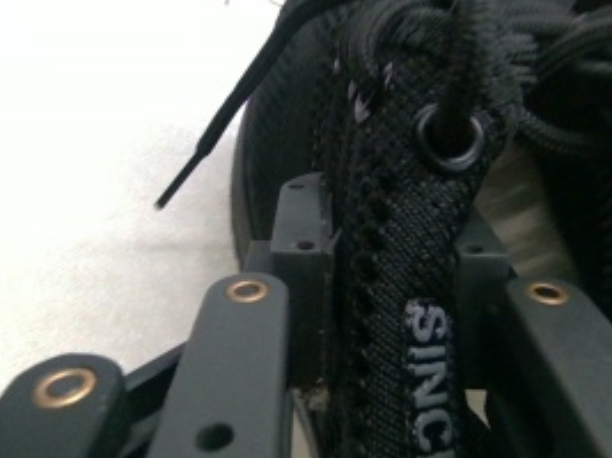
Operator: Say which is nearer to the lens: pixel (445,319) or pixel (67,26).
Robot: Pixel (445,319) is closer.
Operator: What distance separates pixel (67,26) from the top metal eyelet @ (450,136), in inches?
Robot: About 22 inches, straight-line.
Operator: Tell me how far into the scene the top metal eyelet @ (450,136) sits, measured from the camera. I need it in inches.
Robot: Its depth is about 3 inches.
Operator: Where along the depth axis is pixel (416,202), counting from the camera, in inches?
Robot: The depth is 3 inches.
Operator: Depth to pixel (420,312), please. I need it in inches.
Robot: Maybe 3 inches.
